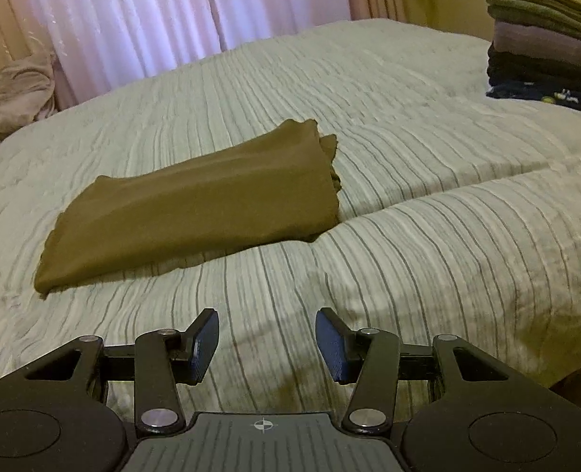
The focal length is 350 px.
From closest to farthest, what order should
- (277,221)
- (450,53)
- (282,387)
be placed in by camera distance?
(282,387), (277,221), (450,53)

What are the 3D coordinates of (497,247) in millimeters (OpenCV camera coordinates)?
(163, 10, 240)

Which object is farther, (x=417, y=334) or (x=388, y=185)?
(x=388, y=185)

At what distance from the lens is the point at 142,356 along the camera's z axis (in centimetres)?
7.5

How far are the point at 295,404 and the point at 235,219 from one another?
18.3cm

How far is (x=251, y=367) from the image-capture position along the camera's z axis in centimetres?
21.2

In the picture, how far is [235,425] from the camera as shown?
0.055 m

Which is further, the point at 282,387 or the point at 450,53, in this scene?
the point at 450,53

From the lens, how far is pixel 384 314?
0.224 metres

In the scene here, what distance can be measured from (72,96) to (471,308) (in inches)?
77.09

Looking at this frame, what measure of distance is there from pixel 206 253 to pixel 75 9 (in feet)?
5.870

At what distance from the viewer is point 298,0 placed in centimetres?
160.6

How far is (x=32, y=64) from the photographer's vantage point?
1.248 metres

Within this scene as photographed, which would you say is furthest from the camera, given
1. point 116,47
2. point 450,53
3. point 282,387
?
point 116,47

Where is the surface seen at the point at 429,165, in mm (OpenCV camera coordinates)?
(163, -79, 377)

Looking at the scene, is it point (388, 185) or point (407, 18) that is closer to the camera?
point (388, 185)

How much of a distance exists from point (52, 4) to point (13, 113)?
0.647 metres

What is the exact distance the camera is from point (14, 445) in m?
0.036

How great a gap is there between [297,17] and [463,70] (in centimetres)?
129.9

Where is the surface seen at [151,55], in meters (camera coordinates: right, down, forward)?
(-0.704, -0.943, 1.538)

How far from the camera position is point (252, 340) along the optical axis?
8.72 inches

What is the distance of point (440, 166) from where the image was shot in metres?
0.372

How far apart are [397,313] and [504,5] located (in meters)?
0.571
